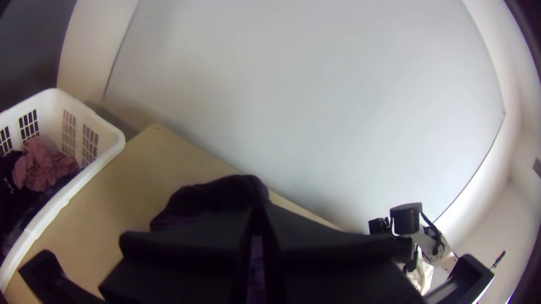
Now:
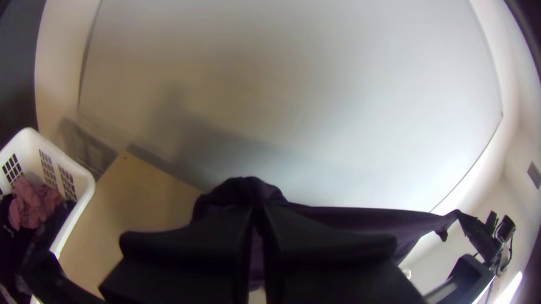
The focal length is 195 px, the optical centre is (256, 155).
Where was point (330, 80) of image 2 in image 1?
[353, 70]
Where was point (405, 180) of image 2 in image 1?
[419, 173]
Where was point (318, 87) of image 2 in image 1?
[343, 75]
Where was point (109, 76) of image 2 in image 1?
[147, 56]
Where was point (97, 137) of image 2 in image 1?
[121, 117]
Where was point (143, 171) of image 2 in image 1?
[176, 142]
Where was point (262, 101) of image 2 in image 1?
[295, 85]
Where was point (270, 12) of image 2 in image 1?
[304, 10]
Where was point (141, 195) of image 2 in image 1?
[173, 161]
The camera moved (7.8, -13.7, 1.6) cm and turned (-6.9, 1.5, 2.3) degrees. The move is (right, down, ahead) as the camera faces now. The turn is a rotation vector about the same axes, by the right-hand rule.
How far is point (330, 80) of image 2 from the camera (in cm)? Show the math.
Match in image 1: (353, 70)
Lens distortion: too large to triangulate
Depth by eye ~ 46.9 cm
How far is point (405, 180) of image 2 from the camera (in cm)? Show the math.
Match in image 1: (419, 173)
Lens distortion: too large to triangulate
Depth by eye ~ 65.2 cm
